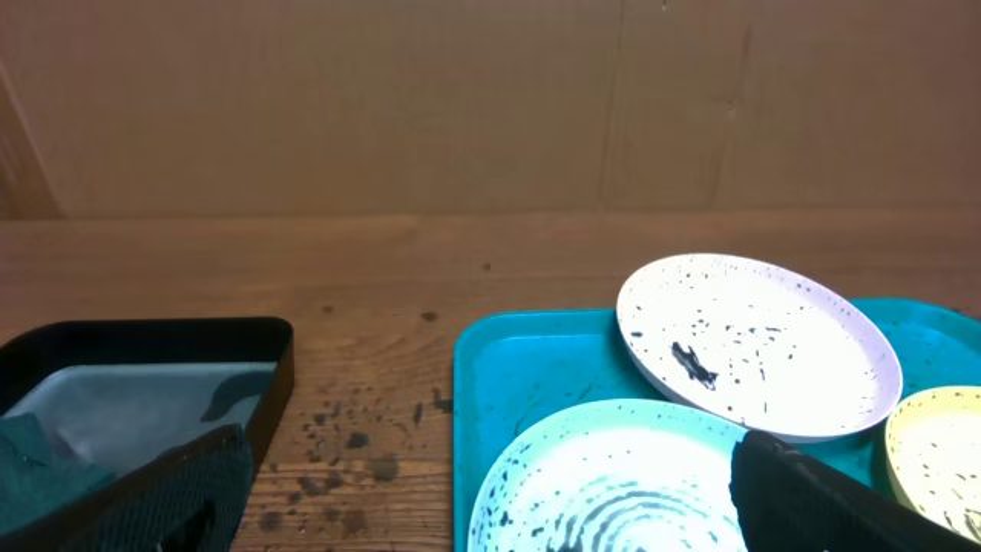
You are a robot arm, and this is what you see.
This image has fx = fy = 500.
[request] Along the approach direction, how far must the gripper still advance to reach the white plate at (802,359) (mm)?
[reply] It's 221 mm.
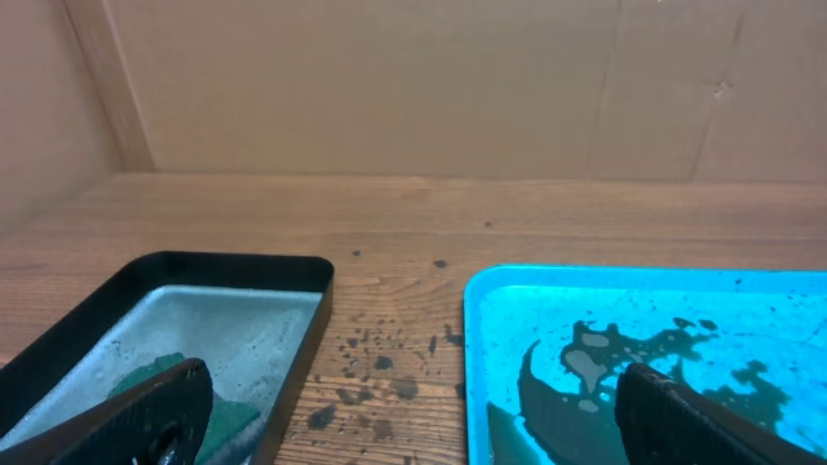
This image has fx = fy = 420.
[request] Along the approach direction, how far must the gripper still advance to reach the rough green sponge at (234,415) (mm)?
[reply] It's 98 mm.
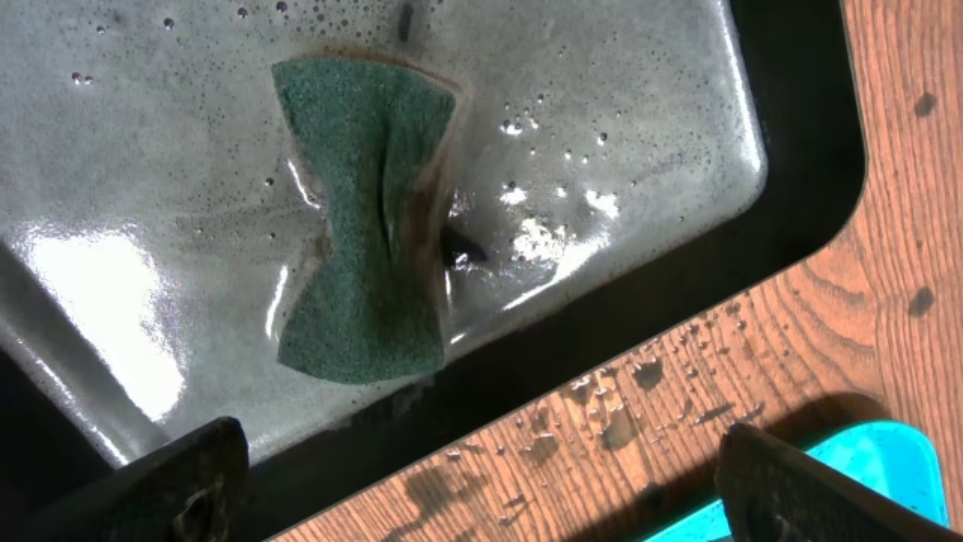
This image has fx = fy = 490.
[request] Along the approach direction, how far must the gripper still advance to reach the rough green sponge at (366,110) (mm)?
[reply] It's 60 mm.
